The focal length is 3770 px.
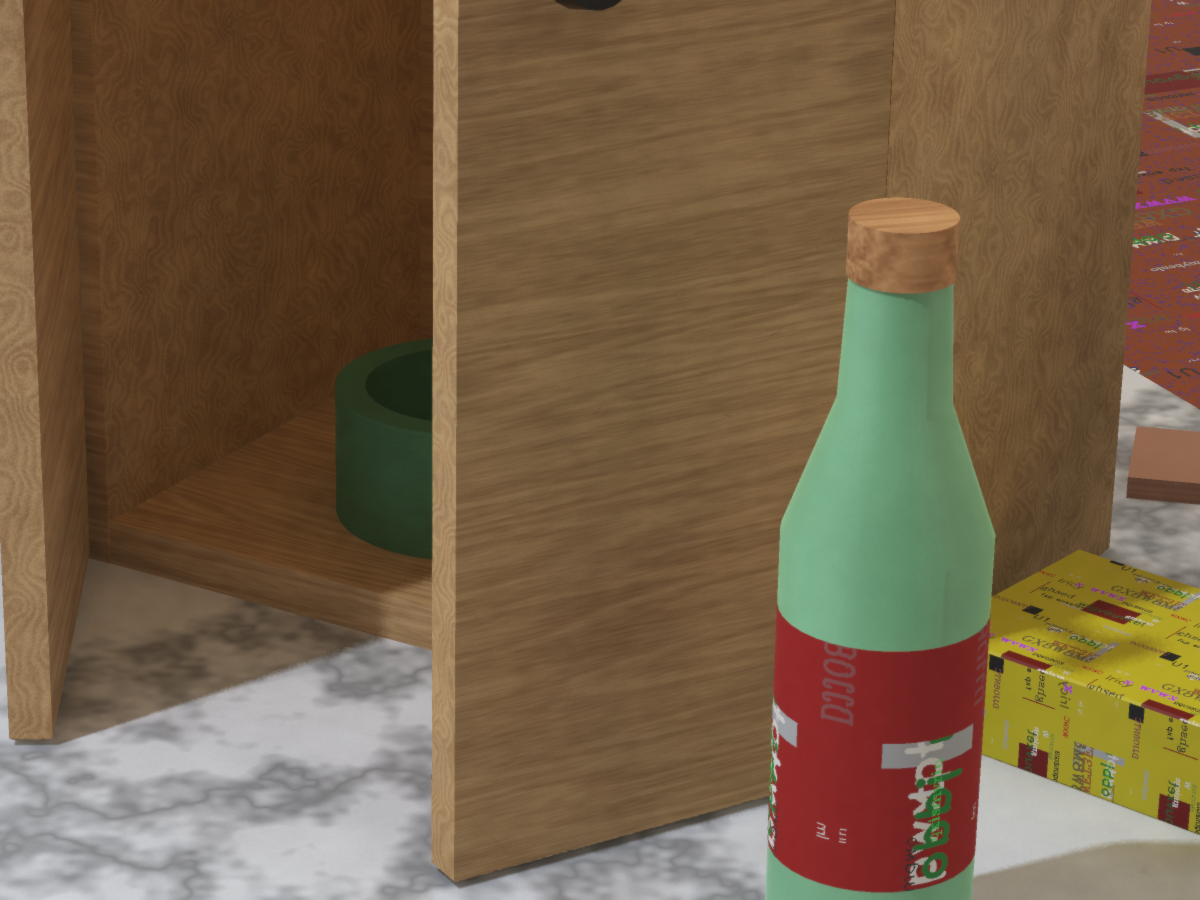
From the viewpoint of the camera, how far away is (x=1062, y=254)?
1.285 m

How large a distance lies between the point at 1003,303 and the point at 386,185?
0.315 m

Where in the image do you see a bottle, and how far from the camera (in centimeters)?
[884,596], 102.7 centimeters

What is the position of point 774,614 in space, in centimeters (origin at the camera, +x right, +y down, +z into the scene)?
(5.4, 5.1, 117.0)

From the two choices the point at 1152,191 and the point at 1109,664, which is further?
the point at 1152,191

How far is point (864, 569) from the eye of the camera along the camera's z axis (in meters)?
1.026

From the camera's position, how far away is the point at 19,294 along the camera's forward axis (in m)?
1.164

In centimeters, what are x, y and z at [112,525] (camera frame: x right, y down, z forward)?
(-17.5, 2.7, 135.2)

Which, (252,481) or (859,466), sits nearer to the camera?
(859,466)

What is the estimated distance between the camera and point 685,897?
1139 mm

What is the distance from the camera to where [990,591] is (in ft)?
3.446

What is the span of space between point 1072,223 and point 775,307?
0.640 feet

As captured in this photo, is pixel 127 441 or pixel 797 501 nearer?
pixel 797 501

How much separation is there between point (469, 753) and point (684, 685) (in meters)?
0.076

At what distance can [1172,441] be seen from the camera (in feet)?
4.799

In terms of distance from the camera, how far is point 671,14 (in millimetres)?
1073

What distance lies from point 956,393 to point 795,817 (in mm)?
213

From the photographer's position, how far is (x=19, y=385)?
46.26 inches
